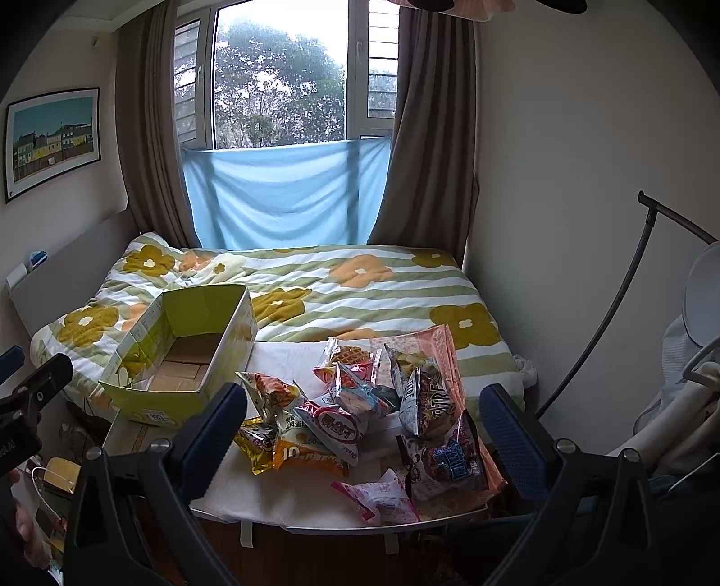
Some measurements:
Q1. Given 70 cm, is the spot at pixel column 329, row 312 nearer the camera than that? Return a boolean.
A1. False

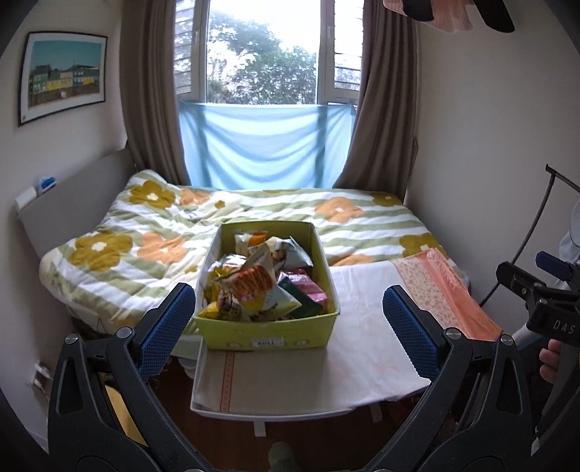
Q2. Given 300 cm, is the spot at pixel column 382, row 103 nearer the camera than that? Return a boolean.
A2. True

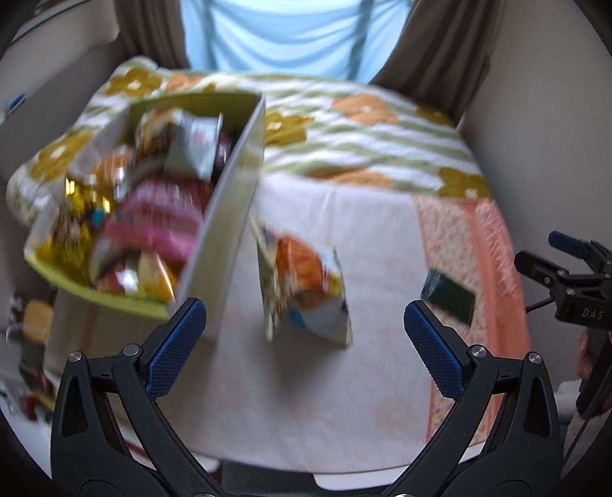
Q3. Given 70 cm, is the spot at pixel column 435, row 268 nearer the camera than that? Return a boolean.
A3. True

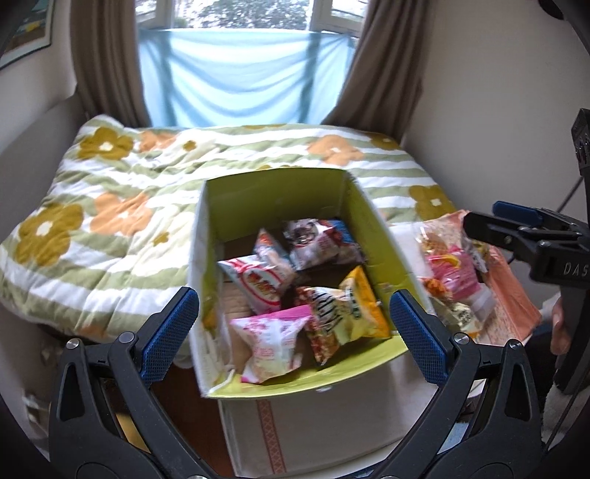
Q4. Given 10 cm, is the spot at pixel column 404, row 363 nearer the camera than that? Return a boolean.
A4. False

